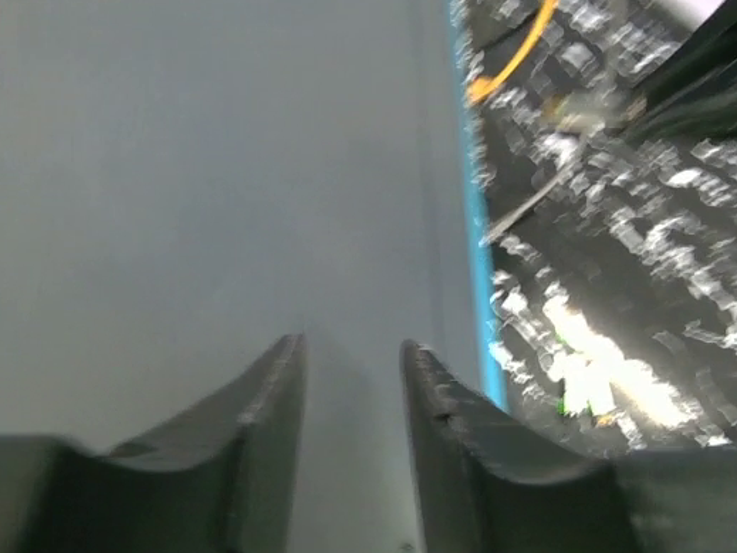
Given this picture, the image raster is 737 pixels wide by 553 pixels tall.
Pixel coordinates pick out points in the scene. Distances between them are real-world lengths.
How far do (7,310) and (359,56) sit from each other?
7.11 inches

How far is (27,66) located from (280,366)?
21.8cm

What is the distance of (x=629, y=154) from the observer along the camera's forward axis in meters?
0.611

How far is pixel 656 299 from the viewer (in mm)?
560

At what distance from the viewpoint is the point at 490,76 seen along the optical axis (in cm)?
63.6

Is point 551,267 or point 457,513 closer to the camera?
point 457,513

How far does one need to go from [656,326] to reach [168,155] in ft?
1.641

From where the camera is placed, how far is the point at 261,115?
240mm

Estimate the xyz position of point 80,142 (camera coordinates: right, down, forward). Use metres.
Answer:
(-0.123, -0.057, 0.233)

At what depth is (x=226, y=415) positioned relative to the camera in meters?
0.091

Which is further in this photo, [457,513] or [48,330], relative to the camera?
[48,330]

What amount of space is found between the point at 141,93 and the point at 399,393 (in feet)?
0.568

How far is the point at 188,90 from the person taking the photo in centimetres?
24.5

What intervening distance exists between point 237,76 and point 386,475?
0.181 meters

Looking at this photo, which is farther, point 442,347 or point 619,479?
point 442,347

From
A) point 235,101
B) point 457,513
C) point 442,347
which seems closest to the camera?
point 457,513

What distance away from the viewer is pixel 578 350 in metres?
0.541

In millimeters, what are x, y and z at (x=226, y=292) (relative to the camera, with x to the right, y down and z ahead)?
(-54, 6, 208)

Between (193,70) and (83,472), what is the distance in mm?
243

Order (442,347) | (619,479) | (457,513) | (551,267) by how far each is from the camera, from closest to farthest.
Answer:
1. (619,479)
2. (457,513)
3. (442,347)
4. (551,267)

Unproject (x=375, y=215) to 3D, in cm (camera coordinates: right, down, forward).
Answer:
(0.3, -2.4, 22.1)

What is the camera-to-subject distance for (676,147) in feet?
2.022

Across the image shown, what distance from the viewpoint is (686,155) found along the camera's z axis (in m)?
0.613
